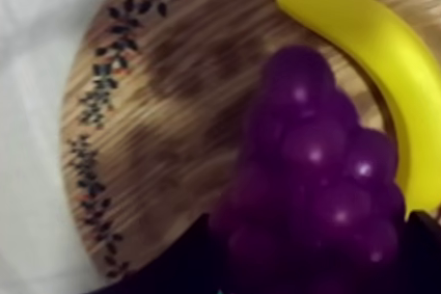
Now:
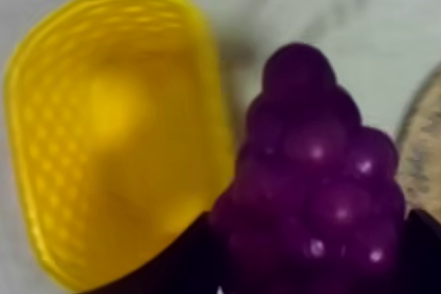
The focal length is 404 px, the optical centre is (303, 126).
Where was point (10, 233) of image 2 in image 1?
out of view
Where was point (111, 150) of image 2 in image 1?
out of view
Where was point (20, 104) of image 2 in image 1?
out of view
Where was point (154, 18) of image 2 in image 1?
out of view
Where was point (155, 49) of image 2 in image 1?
out of view
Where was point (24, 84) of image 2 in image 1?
out of view
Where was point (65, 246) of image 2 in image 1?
out of view
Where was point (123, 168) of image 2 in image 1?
out of view
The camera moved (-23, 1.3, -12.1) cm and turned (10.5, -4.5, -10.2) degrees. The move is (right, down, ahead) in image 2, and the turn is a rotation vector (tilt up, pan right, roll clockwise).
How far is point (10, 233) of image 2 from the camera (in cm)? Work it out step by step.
In image 1: out of view, so can't triangulate
Depth ≈ 38.2 cm
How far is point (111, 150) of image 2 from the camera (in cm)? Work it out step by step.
In image 1: out of view, so can't triangulate
Depth ≈ 36.9 cm
